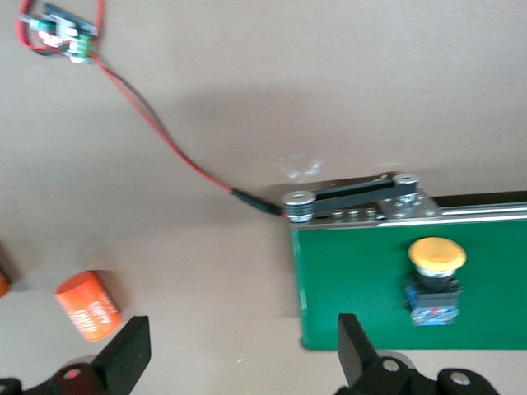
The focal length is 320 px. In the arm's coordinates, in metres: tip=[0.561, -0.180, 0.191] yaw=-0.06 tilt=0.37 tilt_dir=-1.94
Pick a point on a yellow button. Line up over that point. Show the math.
Yellow button: pixel (436, 254)
Going straight down, the gripper lands at: (277, 181)
Offset right in the image ~ 0.140 m
Offset up in the image ~ -0.029 m
Image right, in the arm's axes = (cos(yaw), sin(yaw)) = (cos(-0.06), sin(-0.06)) = (0.998, -0.060)
Image up, in the arm's axes = (-sin(yaw), cos(yaw)) = (0.060, 0.998)
Move = offset right * image right + offset up * image up = 0.140 * (0.998, -0.060) + (-0.029) * (0.060, 0.998) = (0.138, -0.037) m
Target = tip + move = (0.561, -0.180) + (0.138, -0.037) = (0.699, -0.217) m
Distance to move = sqrt(0.138**2 + (-0.037)**2) = 0.143 m
Lined up before the move (within 0.02 m)? 0.143 >= 0.02, so no
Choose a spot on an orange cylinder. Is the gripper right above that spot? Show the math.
Orange cylinder: pixel (83, 296)
Going straight down, the gripper lands at: (277, 181)
Offset right in the image ~ -0.239 m
Offset up in the image ~ -0.147 m
Image right, in the arm's axes = (cos(yaw), sin(yaw)) = (cos(-0.06), sin(-0.06)) = (0.998, -0.060)
Image up, in the arm's axes = (-sin(yaw), cos(yaw)) = (0.060, 0.998)
Move = offset right * image right + offset up * image up = -0.239 * (0.998, -0.060) + (-0.147) * (0.060, 0.998) = (-0.247, -0.132) m
Target = tip + move = (0.561, -0.180) + (-0.247, -0.132) = (0.314, -0.312) m
Distance to move = sqrt((-0.247)**2 + (-0.132)**2) = 0.280 m
Lined up (within 0.02 m)? 0.280 >= 0.02, so no
